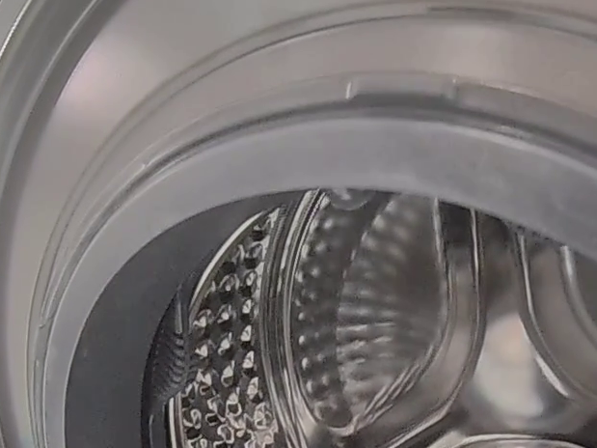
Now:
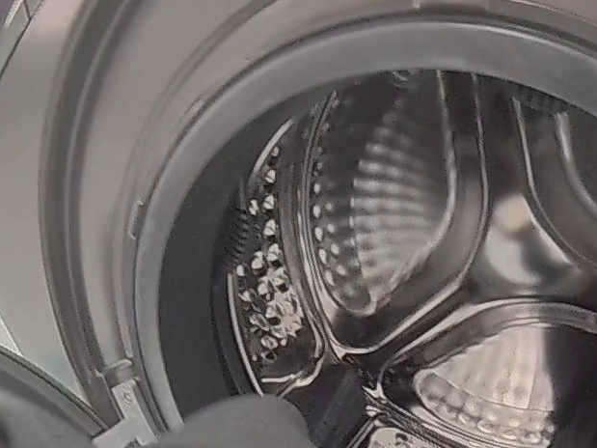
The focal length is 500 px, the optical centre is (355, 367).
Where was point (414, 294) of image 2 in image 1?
[398, 415]
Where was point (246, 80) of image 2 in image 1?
[145, 187]
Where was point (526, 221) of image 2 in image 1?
[520, 345]
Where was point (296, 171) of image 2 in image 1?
[277, 265]
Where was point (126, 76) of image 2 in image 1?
[37, 168]
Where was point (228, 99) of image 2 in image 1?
[125, 210]
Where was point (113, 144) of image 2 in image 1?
[25, 245]
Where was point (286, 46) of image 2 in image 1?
[191, 145]
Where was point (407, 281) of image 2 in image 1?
[392, 401]
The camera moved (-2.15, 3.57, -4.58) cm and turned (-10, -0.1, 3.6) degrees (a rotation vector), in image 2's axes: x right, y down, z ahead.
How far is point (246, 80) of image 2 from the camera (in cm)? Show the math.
Match in image 1: (145, 187)
Lens distortion: too large to triangulate
Estimated depth ≈ 16.0 cm
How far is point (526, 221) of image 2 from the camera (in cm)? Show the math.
Match in image 1: (520, 345)
Lens distortion: too large to triangulate
Estimated depth ≈ 40.7 cm
